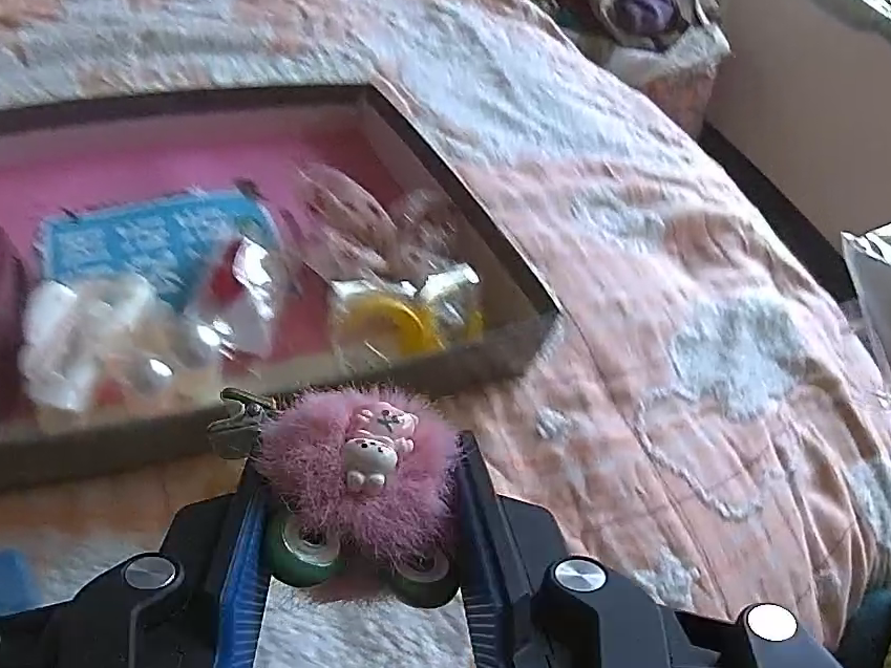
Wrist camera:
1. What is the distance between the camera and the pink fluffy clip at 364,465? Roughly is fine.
Looks like 4 in.
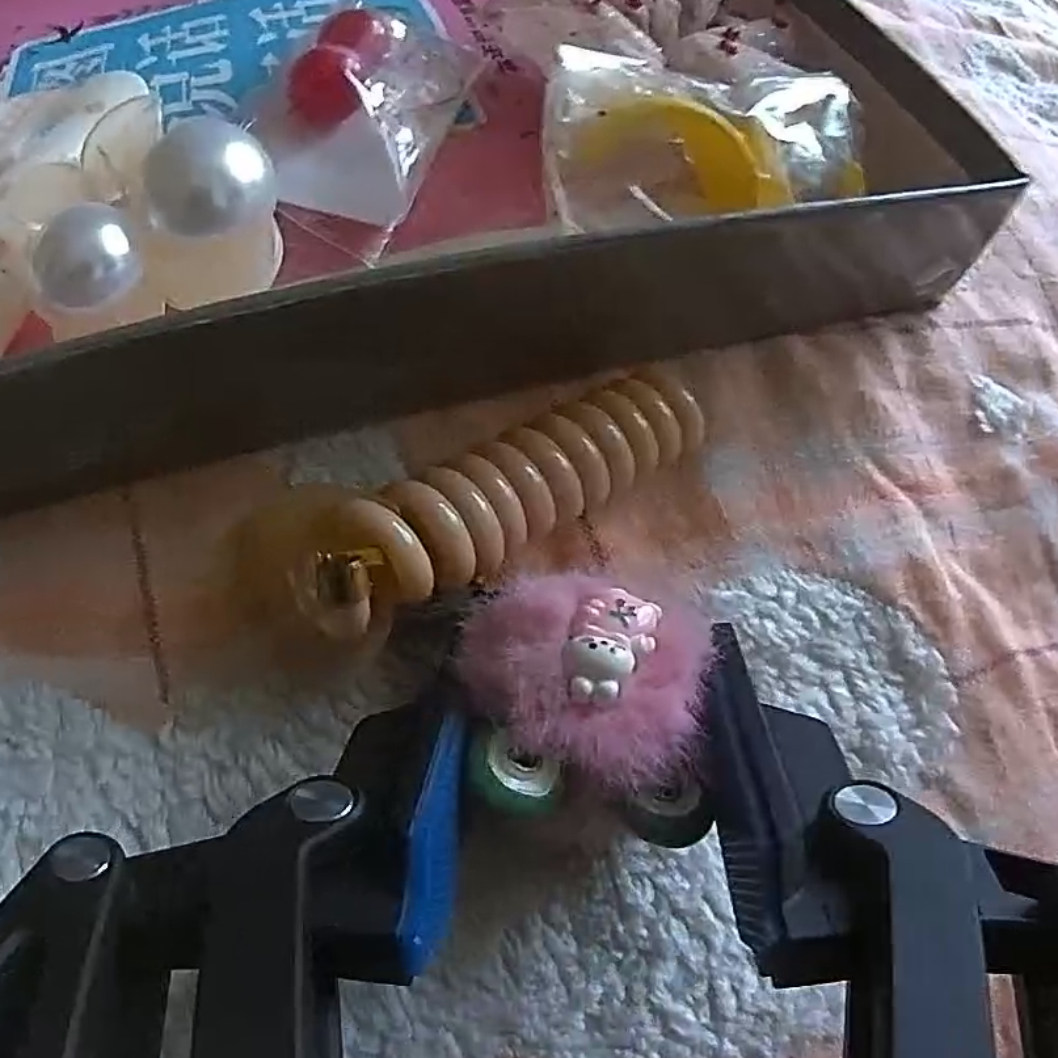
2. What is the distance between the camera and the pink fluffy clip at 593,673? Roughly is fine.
Looks like 4 in.
